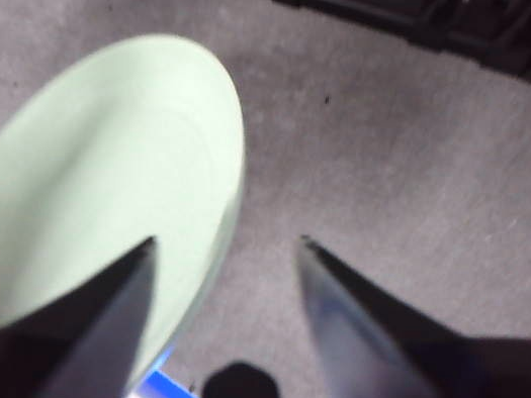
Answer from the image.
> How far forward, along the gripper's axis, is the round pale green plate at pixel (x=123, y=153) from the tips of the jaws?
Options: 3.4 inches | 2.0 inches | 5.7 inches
5.7 inches
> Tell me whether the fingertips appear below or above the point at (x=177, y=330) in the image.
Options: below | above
above
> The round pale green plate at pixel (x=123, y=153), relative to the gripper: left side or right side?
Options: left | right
left
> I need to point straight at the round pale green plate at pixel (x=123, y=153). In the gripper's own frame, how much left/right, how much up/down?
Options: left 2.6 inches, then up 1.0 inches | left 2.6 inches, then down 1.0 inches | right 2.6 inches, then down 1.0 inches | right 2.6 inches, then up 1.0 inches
left 2.6 inches, then down 1.0 inches
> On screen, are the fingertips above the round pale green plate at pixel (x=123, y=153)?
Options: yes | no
no
